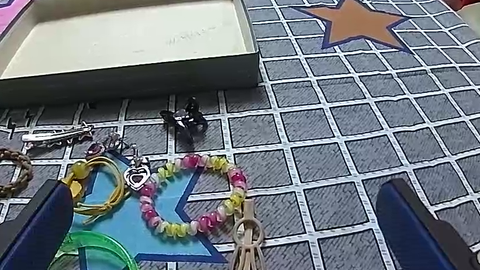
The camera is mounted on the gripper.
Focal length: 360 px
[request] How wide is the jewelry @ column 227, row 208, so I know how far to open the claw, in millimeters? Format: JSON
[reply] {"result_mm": 73}
